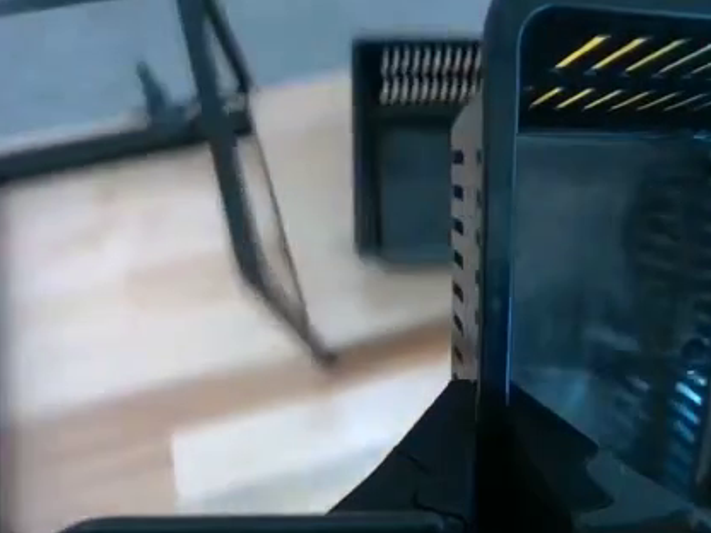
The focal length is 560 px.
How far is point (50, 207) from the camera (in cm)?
42.6
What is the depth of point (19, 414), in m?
0.368
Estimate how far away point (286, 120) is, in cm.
39.5
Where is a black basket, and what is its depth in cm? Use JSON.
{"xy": [414, 74], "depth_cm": 37.2}
